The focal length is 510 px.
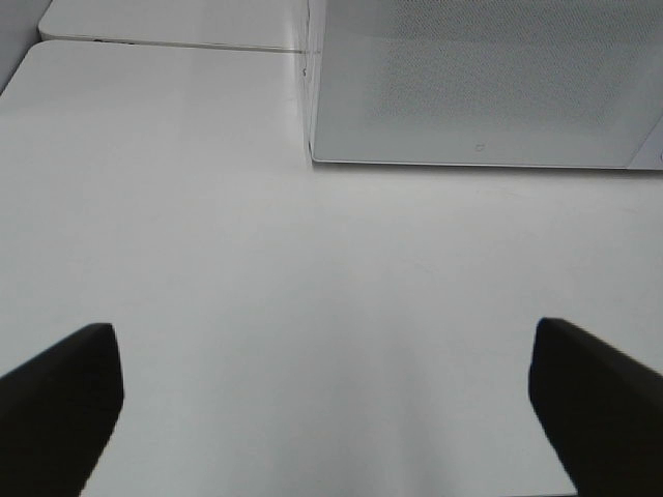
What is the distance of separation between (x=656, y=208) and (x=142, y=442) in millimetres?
512

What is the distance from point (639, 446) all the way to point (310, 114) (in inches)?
17.40

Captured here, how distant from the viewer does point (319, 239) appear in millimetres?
463

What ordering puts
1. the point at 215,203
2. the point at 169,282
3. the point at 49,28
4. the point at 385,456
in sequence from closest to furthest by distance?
the point at 385,456 < the point at 169,282 < the point at 215,203 < the point at 49,28

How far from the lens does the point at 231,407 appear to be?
1.170ft

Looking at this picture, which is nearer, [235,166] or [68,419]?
[68,419]

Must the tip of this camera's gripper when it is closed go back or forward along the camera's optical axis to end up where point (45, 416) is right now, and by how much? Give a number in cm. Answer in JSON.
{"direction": "back", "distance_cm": 3.1}

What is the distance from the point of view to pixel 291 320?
40.6cm

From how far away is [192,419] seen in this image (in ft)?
1.15

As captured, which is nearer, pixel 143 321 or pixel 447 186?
pixel 143 321

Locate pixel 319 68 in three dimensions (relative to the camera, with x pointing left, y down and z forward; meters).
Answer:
(0.008, -0.131, 0.427)

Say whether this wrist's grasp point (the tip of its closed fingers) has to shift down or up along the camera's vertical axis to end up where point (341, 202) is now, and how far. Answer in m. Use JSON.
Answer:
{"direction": "up", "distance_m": 0.055}

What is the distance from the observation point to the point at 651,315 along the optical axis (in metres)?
0.43

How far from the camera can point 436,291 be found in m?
0.43

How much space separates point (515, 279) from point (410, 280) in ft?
0.30

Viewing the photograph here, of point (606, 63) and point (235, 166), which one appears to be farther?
point (235, 166)

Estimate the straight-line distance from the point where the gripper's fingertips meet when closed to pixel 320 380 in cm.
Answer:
26.6

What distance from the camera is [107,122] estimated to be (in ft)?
1.81

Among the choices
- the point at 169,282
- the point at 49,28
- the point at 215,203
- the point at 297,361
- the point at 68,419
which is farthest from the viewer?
the point at 49,28

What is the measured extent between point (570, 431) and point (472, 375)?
0.29 metres

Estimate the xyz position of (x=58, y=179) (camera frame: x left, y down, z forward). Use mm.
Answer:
(257, -44, 490)

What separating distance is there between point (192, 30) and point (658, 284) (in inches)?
24.15

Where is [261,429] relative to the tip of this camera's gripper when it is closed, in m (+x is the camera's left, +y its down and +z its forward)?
(0.046, 0.106, 0.227)

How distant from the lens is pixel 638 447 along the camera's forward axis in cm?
8.5

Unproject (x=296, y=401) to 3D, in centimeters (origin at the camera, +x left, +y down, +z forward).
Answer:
(2.3, 12.4, 36.2)

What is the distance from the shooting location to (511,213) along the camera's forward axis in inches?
19.73

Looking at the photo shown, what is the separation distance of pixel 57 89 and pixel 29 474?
0.59 meters
